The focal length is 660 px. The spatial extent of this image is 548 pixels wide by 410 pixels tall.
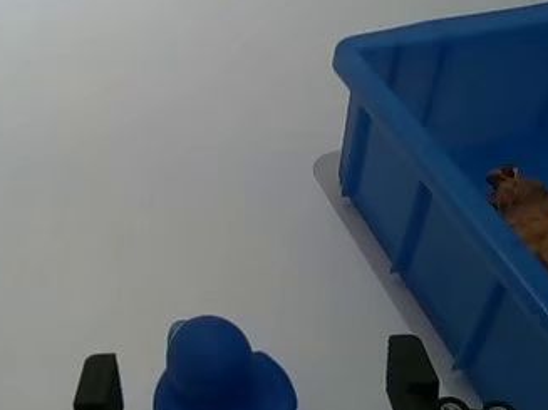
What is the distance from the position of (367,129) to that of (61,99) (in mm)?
173

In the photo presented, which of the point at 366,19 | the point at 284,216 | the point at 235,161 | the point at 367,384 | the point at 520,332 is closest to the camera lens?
the point at 520,332

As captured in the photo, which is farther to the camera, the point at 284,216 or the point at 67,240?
the point at 284,216

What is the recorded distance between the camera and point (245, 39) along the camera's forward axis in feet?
1.320

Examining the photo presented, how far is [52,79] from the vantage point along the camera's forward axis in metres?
0.360

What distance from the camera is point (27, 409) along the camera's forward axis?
9.16 inches

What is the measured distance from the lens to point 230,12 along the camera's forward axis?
423 millimetres

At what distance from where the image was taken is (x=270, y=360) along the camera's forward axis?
21.3 cm

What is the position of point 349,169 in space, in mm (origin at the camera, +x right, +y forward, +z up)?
(33, 295, 16)

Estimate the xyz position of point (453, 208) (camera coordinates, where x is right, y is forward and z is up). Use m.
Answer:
(0.055, 0.210, -0.001)

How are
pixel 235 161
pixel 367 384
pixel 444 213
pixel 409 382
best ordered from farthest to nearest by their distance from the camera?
pixel 235 161
pixel 367 384
pixel 444 213
pixel 409 382

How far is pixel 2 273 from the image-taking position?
0.269 meters

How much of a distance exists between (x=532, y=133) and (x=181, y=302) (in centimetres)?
20.0

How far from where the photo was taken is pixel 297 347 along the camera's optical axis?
26.1 cm

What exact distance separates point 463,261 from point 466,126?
0.371 feet

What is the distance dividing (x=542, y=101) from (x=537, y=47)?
0.118 ft

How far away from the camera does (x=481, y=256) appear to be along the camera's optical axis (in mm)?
215

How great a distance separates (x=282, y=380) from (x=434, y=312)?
0.262ft

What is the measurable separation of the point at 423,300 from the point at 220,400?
110 millimetres

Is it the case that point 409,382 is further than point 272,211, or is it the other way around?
point 272,211

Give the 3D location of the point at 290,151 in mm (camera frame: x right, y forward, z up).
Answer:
(8, 336, 27)

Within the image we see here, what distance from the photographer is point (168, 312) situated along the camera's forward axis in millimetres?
266

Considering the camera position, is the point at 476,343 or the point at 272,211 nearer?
the point at 476,343
